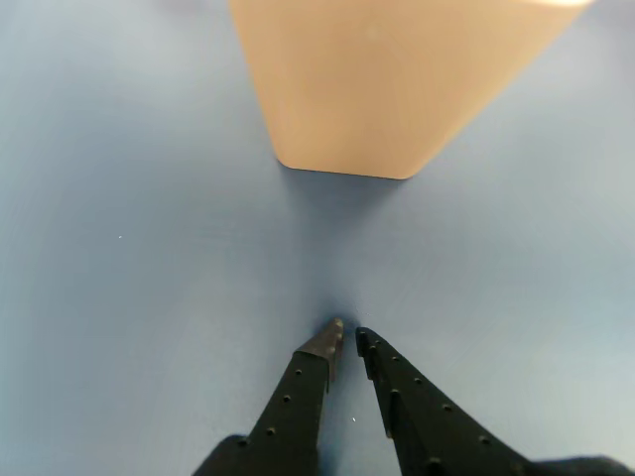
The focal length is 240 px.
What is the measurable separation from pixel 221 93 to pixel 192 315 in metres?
0.132

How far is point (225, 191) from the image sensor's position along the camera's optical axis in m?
0.139

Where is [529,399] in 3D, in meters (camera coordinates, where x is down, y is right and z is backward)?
(0.088, 0.120, -0.132)

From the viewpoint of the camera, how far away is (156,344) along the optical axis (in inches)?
4.98

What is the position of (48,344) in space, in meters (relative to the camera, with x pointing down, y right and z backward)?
(0.055, -0.135, -0.124)

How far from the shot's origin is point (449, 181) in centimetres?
14.7

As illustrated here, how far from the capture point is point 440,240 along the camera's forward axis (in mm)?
141

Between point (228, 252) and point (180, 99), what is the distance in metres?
0.099

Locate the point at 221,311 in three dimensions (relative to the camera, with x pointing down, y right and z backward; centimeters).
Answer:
(4.0, -4.7, -13.0)

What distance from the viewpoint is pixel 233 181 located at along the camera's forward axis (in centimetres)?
14.1

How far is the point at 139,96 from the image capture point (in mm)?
147

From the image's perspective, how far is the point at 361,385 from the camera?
0.128m

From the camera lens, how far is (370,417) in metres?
0.126

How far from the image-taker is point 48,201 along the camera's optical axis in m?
0.135

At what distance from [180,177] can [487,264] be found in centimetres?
18.4

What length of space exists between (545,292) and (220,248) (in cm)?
18.7

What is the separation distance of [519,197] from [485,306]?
7.0 cm

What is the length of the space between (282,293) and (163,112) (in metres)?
0.129
